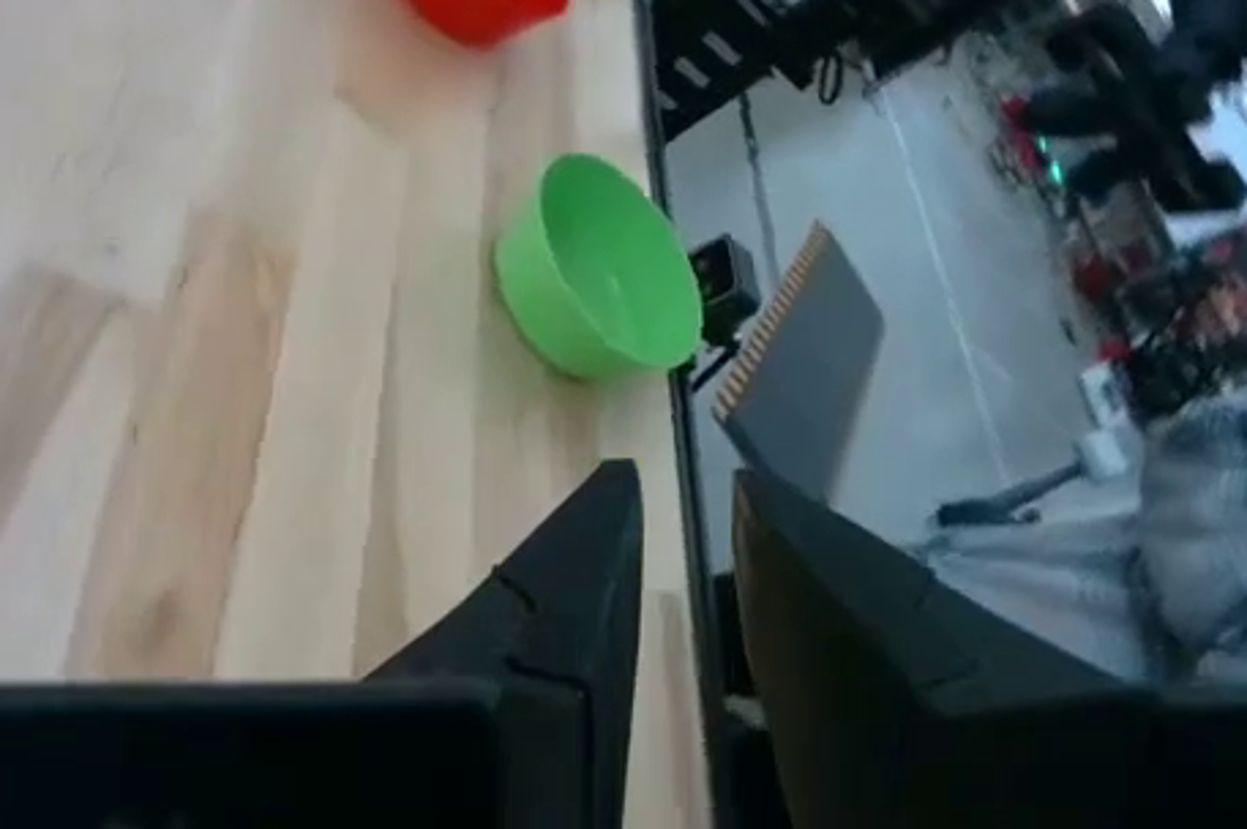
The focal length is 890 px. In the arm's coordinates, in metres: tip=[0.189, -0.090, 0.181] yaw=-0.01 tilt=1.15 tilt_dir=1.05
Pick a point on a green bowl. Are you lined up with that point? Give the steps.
Green bowl: pixel (615, 241)
Spot straight below the gripper: (97, 699)
Error right in the image ≈ 0.168 m
Error up in the image ≈ 0.237 m
Image right, in the arm's axes = (cos(yaw), sin(yaw)) = (cos(-0.01), sin(-0.01)) = (1.000, -0.010)
Image up, in the arm's axes = (-sin(yaw), cos(yaw)) = (0.010, 1.000)
Move = error right · image right + error up · image up = 0.168 · (1.000, -0.010) + 0.237 · (0.010, 1.000) = (0.170, 0.235) m
New position = tip + move = (0.189, -0.090) + (0.170, 0.235) = (0.359, 0.145) m
Length of the move = √(0.170² + 0.235²) = 0.290 m
Lined up (within 0.02 m)? 0.290 ≥ 0.02, so no
